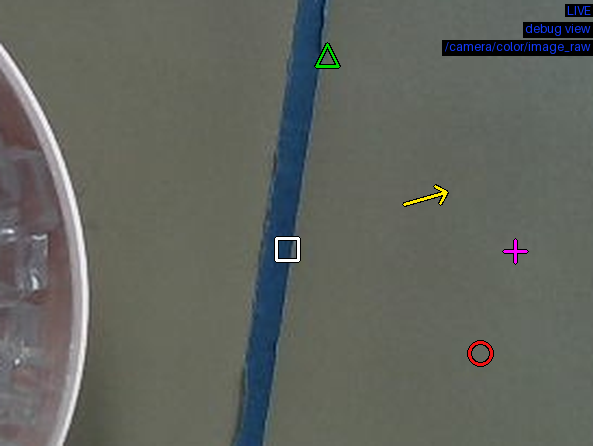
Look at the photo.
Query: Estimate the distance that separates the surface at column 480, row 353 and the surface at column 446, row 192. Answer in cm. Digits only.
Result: 5.5
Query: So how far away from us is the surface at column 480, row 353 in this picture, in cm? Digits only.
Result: 33.8
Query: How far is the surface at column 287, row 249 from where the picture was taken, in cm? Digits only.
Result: 33.6
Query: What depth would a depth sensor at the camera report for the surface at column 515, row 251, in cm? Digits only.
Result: 33.8
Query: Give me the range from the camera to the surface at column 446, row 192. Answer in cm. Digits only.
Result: 33.6
